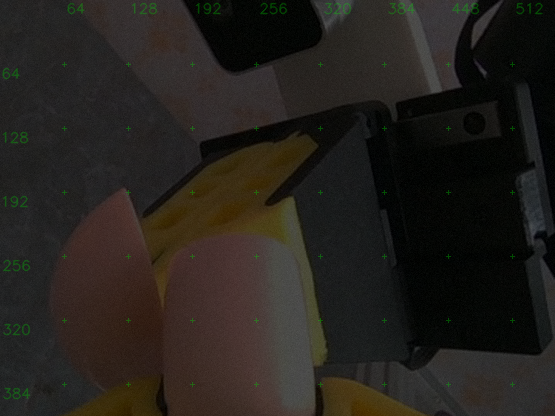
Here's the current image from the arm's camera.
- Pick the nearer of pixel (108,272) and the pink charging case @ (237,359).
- the pink charging case @ (237,359)
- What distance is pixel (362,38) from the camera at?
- 7 in
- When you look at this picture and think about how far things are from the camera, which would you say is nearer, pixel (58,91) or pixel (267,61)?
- pixel (267,61)
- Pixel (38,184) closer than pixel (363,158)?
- no
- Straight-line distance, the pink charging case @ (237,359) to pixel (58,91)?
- 18 in
